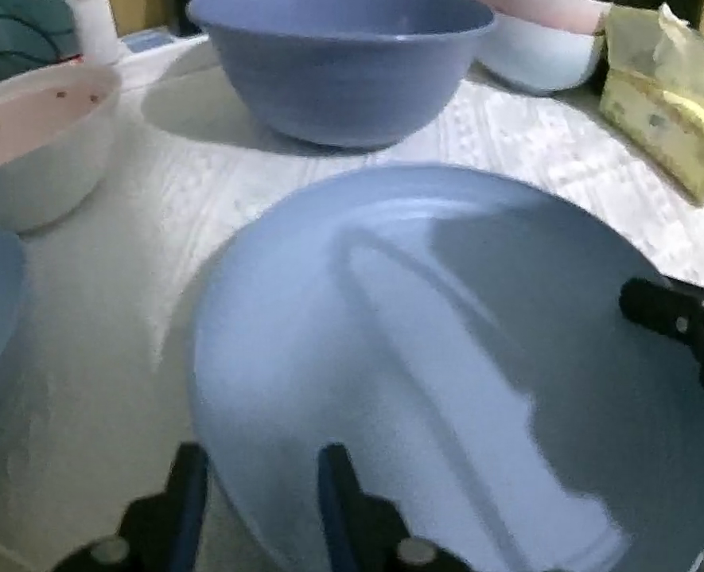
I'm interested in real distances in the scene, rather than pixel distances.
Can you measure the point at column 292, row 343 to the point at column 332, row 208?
63 millimeters
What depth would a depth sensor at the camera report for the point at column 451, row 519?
134 millimeters
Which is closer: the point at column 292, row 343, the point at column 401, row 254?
the point at column 292, row 343
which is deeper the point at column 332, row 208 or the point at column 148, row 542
the point at column 332, row 208
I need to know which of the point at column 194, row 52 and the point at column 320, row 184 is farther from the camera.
the point at column 194, row 52
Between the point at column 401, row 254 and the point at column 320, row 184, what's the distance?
44 millimeters
